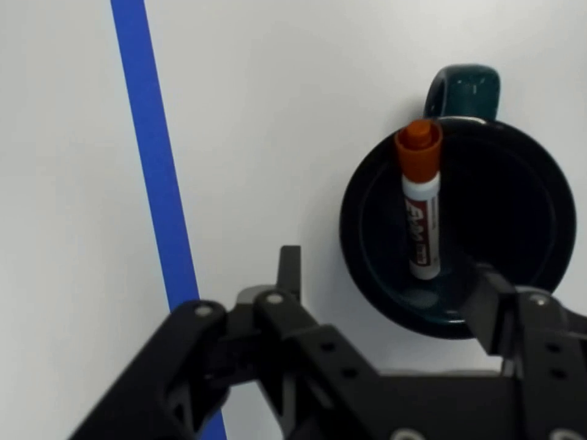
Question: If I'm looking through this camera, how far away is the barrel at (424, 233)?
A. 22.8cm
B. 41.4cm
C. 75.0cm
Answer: A. 22.8cm

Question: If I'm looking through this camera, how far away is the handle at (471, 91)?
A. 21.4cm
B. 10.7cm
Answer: A. 21.4cm

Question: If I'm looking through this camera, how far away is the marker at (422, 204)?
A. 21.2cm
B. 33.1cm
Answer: A. 21.2cm

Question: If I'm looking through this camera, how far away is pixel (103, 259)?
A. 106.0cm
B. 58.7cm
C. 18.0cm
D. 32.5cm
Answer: D. 32.5cm

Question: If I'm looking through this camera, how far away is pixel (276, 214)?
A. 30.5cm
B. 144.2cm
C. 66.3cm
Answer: A. 30.5cm

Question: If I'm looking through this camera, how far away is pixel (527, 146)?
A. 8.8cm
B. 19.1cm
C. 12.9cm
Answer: B. 19.1cm

